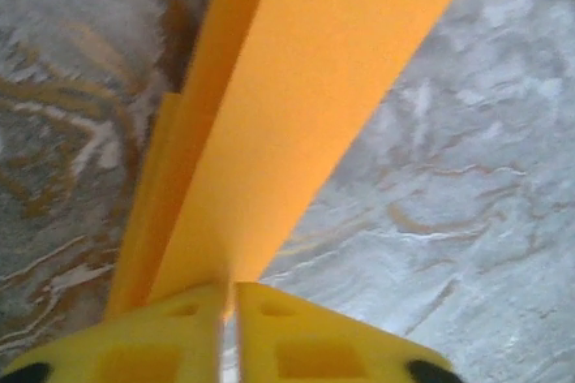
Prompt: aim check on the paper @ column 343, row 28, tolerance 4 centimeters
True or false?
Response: False.

